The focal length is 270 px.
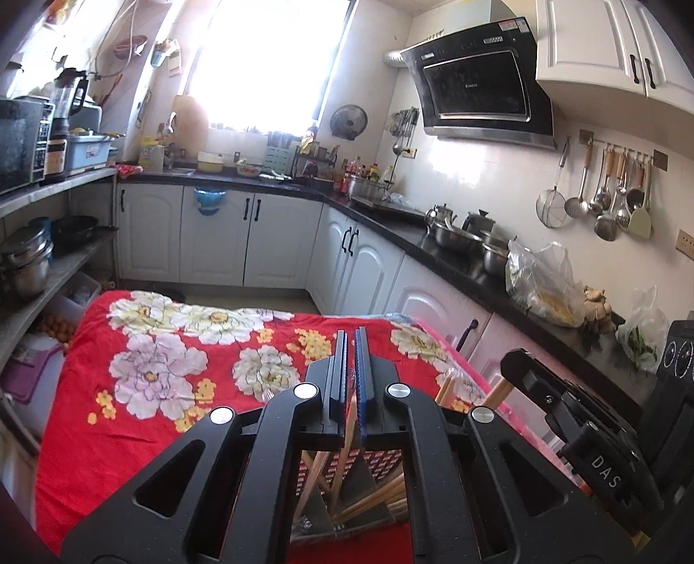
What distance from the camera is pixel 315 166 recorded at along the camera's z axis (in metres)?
1.871

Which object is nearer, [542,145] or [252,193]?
[542,145]

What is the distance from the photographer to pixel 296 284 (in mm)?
1752

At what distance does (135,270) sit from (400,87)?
7.936 feet

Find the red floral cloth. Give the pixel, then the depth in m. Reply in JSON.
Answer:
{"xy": [143, 390], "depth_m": 0.275}

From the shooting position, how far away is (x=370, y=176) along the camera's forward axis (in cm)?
185.4

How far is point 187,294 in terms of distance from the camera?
1.451 meters

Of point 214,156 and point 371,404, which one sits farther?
point 214,156

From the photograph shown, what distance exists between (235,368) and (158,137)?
165.3cm

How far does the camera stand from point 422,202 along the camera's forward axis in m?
1.629

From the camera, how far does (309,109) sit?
71.87 inches

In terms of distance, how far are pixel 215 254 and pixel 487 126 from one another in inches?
64.72

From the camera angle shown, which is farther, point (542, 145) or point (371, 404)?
point (542, 145)

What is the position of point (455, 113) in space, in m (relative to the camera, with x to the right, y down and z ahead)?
(0.605, -0.908, 1.191)

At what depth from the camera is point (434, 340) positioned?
62.7 cm

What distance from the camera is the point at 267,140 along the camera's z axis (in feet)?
5.766

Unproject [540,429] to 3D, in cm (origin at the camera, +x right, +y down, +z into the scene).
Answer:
(42.0, 33.1, 39.4)

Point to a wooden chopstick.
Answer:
[347,438]

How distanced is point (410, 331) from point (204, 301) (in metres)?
1.299
